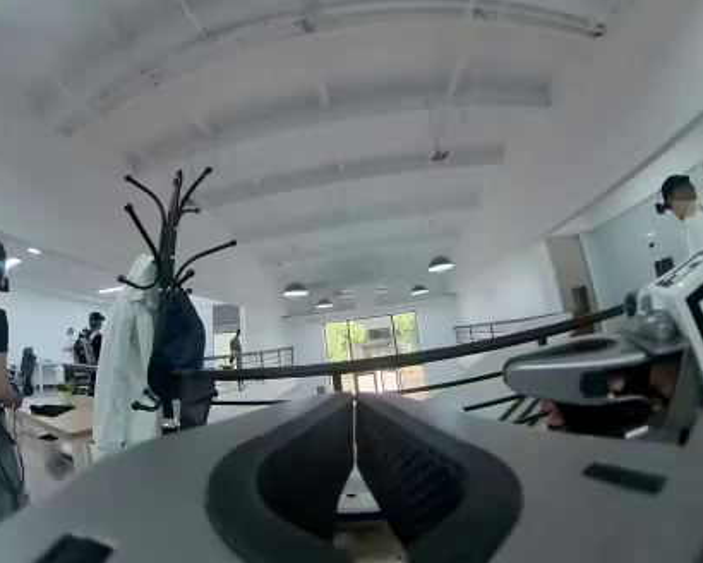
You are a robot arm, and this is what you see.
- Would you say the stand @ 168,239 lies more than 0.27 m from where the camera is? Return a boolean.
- true
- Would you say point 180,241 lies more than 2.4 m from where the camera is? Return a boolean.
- true
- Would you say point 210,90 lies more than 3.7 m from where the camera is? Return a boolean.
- false
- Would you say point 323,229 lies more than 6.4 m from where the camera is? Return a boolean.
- false
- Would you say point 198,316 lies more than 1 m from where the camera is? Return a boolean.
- false
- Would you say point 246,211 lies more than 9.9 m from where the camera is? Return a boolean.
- false
